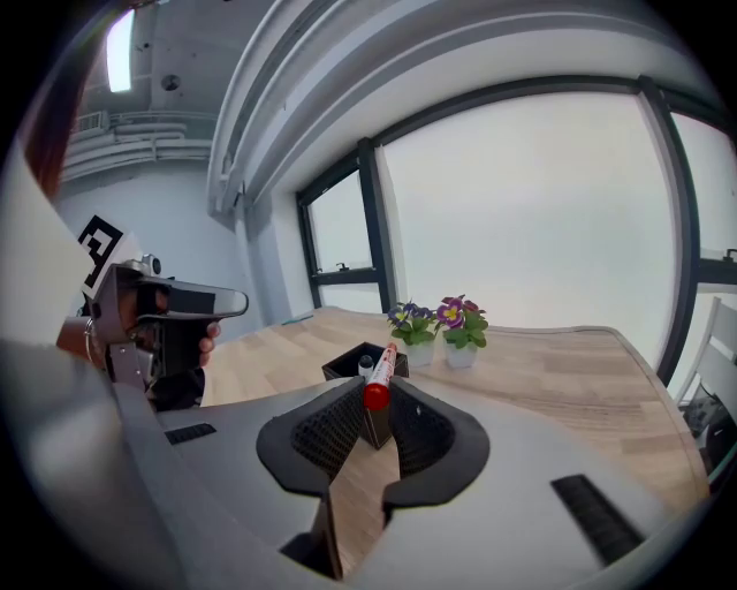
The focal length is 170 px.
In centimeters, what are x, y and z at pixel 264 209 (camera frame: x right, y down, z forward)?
(-114.8, -85.7, 150.7)

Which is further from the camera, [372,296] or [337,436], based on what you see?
[372,296]

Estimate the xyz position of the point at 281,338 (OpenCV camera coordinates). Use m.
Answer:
(-0.393, 0.192, 0.659)

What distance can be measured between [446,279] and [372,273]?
18.76 inches

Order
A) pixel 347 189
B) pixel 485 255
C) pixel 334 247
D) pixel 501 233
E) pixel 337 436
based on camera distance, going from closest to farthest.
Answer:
pixel 337 436 < pixel 501 233 < pixel 485 255 < pixel 347 189 < pixel 334 247

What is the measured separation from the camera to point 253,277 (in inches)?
72.45

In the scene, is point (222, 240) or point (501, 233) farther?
point (222, 240)

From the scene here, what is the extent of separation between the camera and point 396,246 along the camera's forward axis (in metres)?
1.049

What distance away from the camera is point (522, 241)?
2.032 ft

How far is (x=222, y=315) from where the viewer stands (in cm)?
13.1

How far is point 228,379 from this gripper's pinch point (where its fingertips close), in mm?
532

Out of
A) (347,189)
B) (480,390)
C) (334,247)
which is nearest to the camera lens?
(480,390)

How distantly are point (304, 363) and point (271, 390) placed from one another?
12.2 cm

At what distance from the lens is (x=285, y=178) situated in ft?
3.806

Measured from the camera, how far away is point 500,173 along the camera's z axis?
0.595 m

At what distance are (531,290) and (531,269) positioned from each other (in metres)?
0.101

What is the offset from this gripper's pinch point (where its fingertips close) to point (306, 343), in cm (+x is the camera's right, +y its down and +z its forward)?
(-23.7, 13.1, 47.1)

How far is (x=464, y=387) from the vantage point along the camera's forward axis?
27.6 cm

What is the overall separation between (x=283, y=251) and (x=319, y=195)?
0.594 metres

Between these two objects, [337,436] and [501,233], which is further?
[501,233]

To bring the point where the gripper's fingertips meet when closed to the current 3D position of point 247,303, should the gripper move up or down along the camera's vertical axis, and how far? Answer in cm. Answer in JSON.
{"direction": "up", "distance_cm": 4.1}

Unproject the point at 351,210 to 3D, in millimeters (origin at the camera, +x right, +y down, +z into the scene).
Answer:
(-175, -597, 1187)

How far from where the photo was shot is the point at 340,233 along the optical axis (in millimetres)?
1331

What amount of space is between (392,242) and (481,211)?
53.9 centimetres

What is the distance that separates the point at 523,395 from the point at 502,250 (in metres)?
0.686

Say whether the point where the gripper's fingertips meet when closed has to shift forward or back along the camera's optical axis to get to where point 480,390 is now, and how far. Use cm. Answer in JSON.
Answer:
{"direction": "forward", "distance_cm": 15.4}

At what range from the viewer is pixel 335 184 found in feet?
3.993
